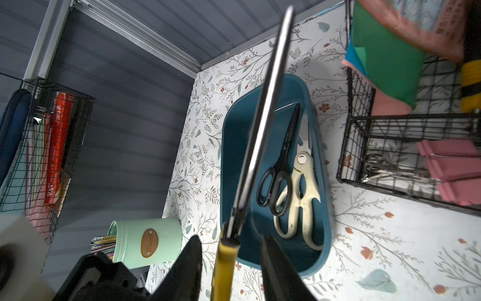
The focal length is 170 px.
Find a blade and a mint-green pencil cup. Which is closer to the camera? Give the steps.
Blade: at (304, 137), depth ≈ 25.9 cm
Mint-green pencil cup: at (149, 239), depth ≈ 40.1 cm
Comparison: 25.9 < 40.1
Answer: blade
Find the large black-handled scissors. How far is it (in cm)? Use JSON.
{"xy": [278, 171], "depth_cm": 28.1}
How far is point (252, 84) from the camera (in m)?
0.383
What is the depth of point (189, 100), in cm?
65.6
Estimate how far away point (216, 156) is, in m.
0.426
